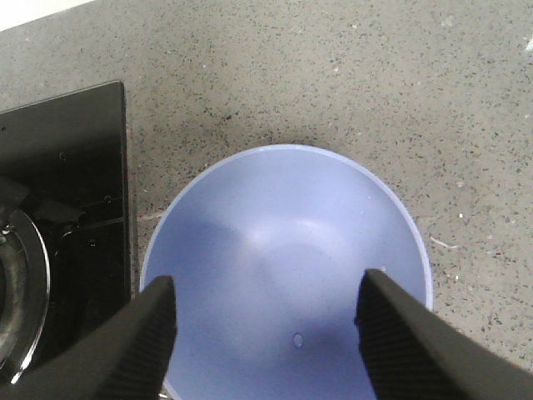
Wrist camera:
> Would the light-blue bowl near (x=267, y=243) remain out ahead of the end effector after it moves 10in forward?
no
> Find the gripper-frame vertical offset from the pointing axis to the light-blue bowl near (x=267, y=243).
2.4in down
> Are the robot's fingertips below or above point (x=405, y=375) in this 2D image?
above
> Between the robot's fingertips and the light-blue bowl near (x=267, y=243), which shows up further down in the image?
the robot's fingertips
